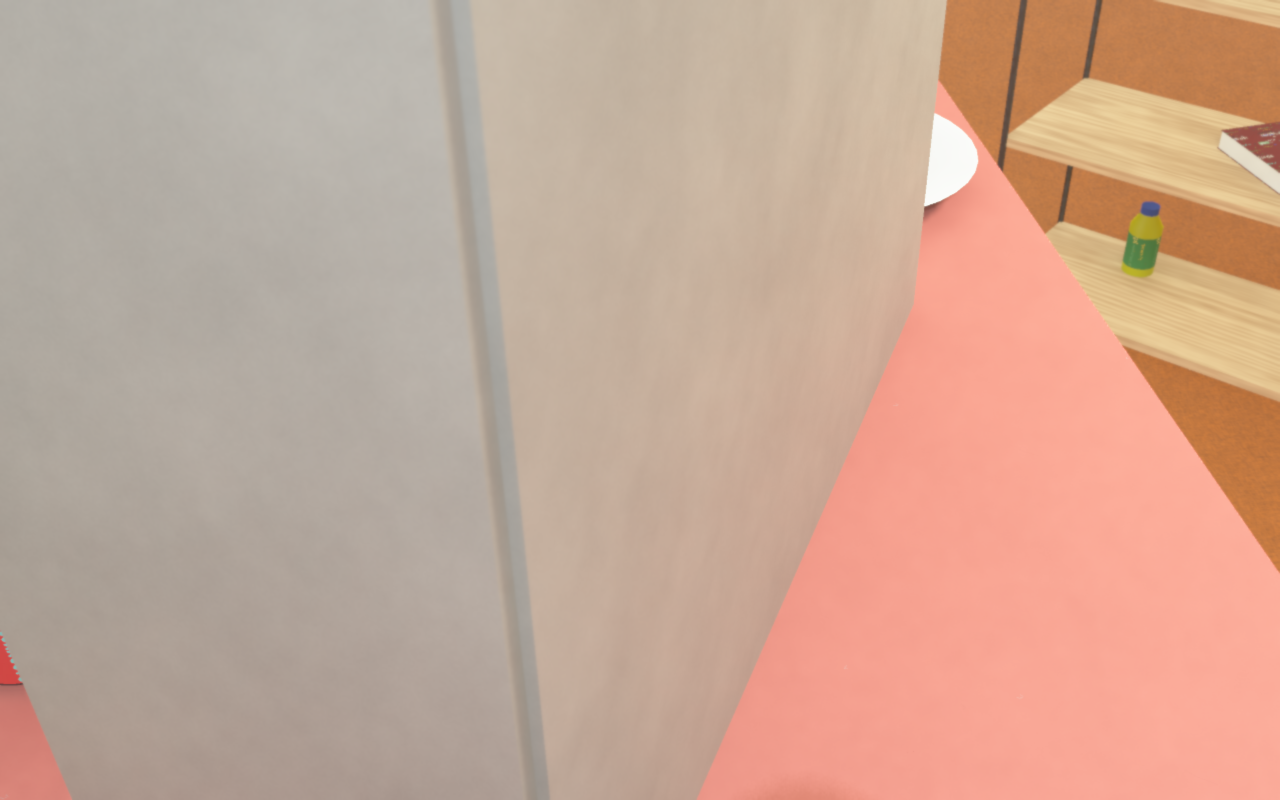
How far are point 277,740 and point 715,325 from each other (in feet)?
0.527

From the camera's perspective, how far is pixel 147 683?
0.362 m

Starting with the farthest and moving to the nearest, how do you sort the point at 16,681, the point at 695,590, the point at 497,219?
1. the point at 16,681
2. the point at 695,590
3. the point at 497,219

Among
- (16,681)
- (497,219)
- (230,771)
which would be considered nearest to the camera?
(497,219)

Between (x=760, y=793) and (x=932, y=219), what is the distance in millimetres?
432

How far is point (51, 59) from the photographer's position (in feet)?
0.816

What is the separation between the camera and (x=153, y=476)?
30.9 cm

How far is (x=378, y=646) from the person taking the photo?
0.314 m

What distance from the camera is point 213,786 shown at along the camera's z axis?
1.247 ft

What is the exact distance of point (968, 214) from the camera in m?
0.823

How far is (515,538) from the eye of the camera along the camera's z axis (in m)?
0.285

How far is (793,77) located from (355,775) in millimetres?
233

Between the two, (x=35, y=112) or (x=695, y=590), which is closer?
(x=35, y=112)

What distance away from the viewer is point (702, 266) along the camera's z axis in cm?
36.4

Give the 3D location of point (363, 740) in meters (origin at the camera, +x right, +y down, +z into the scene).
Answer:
(-0.068, 0.083, 0.338)

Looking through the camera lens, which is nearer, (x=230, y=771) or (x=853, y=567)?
(x=230, y=771)

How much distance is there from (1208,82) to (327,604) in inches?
122.53

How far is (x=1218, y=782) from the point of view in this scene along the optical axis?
0.488 m

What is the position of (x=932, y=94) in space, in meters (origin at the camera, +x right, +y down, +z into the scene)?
(0.140, -0.146, 0.661)

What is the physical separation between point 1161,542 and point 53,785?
0.450 m

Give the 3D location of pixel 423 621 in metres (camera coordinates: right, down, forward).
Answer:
(-0.047, 0.048, 0.302)

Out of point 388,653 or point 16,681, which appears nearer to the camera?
point 388,653

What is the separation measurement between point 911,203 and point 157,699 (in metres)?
0.435
